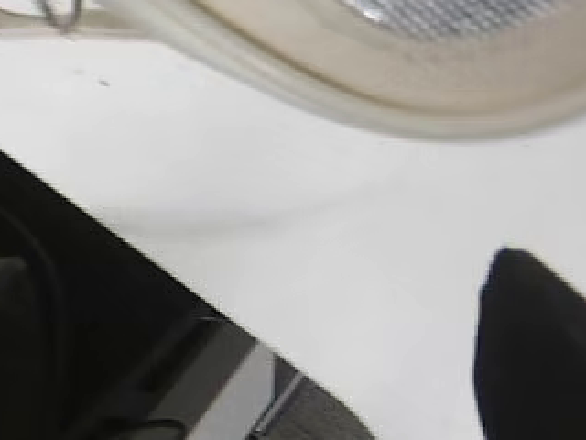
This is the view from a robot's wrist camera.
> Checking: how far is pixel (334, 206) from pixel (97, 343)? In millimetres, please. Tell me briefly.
Straight line: 393 mm.
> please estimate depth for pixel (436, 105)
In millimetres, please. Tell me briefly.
112 mm or so.
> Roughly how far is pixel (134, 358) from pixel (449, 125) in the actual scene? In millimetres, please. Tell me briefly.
About 556 mm, straight-line.
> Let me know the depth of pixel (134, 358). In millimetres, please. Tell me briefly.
It's roughly 642 mm from the lens.
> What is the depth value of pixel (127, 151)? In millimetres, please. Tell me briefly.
Pixel (127, 151) sits about 265 mm away.
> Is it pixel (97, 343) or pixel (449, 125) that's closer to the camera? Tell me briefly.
It looks like pixel (449, 125) is nearer.
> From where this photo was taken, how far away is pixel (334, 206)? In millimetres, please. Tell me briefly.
Looks like 262 mm.
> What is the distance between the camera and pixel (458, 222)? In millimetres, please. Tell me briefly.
About 259 mm.
